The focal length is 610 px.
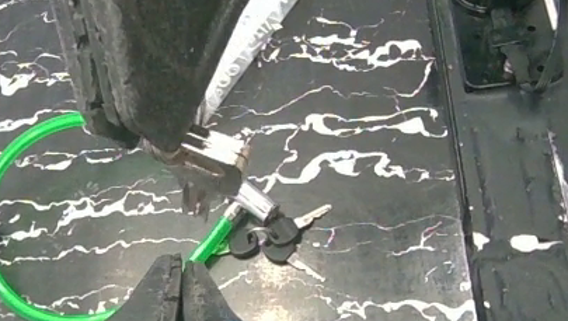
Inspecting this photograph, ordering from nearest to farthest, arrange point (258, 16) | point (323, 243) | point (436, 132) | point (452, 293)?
1. point (452, 293)
2. point (323, 243)
3. point (436, 132)
4. point (258, 16)

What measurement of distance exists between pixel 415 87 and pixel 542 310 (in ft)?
0.650

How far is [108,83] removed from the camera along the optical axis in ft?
0.306

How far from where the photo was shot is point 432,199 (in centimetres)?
46.8

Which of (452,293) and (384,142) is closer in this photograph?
(452,293)

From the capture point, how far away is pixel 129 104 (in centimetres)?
9.2

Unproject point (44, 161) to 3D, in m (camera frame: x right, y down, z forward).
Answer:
(-0.228, 0.001, 0.551)

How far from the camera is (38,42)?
0.636m

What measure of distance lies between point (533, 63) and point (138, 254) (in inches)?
13.53

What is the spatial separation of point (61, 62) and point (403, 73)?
34.1cm

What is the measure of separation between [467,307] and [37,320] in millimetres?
324

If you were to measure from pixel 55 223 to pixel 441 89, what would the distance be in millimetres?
345

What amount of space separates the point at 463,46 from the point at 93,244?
0.346 meters

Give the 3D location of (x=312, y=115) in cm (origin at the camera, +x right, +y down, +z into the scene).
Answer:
(2.1, -3.7, 52.5)

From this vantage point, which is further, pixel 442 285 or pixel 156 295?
pixel 442 285

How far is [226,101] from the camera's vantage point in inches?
21.60

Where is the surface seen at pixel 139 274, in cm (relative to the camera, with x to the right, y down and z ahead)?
(-11.6, 9.1, 47.0)

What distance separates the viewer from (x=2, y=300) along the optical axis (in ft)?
1.556

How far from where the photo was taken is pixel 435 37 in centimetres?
54.3

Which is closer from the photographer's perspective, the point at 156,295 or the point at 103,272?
the point at 156,295

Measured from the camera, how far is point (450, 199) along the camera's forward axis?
46.6 centimetres

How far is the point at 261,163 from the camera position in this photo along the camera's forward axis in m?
0.509

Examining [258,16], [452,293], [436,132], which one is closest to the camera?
[452,293]
